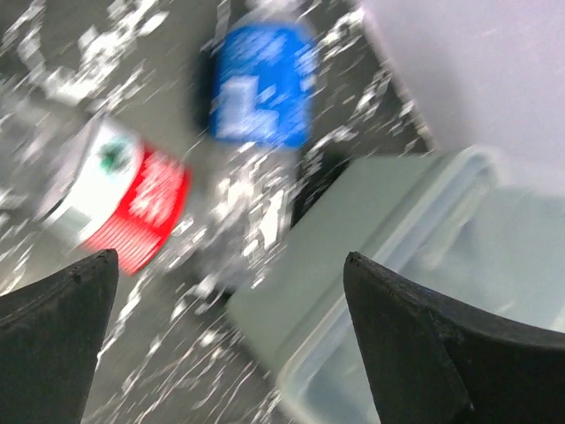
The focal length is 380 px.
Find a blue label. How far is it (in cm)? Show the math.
Position in the image: (264, 84)
Edges: (259, 142), (269, 23)
Size in pixels = sqrt((269 - 259)^2 + (142 - 23)^2) = 119 px
Real size: about 7.0 cm
Depth = focal length * real size / size in pixels = 380 * 7.0 / 119 = 22.4 cm
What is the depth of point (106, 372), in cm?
28.3
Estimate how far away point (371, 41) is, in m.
0.33
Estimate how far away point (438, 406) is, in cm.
8.1
